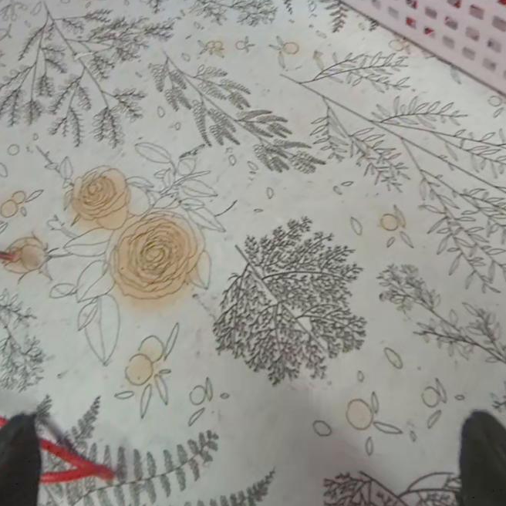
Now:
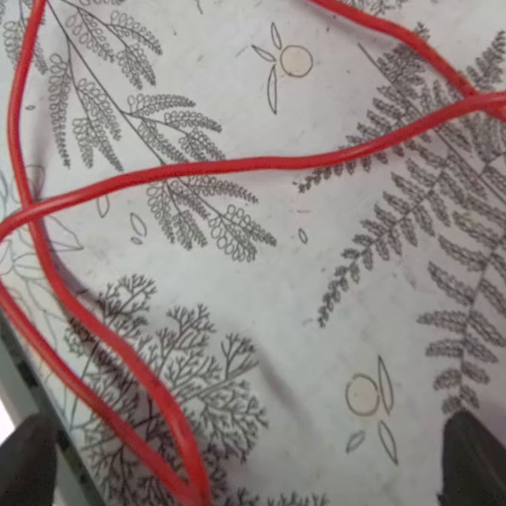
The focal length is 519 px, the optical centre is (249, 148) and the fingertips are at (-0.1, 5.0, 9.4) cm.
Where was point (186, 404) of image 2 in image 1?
out of view
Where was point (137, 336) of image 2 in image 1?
out of view
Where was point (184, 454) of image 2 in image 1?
out of view
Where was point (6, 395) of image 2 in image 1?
out of view
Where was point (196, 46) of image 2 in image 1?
out of view
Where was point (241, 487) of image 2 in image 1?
out of view
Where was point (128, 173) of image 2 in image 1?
out of view
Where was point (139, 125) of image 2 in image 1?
out of view
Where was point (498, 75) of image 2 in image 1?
[91, 431]
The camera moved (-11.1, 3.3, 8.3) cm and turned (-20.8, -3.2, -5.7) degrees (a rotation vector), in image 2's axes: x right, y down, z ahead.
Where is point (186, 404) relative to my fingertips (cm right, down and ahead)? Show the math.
In image 1: out of view, so can't triangulate
Depth by eye ~ 11.3 cm
Right of the camera ~ -1.4 cm
Down from the camera ~ 5.2 cm
From the fingertips = (right, down, depth) - fingertips = (-1.4, 5.2, 11.3) - (-0.1, 5.0, 9.4) = (-1.3, 0.2, 1.9) cm
Between the fingers? no
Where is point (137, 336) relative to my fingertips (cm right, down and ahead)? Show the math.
In image 1: out of view, so can't triangulate
Depth by eye ~ 11.7 cm
Right of the camera ~ -2.5 cm
Down from the camera ~ 4.0 cm
From the fingertips = (right, down, depth) - fingertips = (-2.5, 4.0, 11.7) - (-0.1, 5.0, 9.4) = (-2.4, -1.0, 2.3) cm
Between the fingers? no
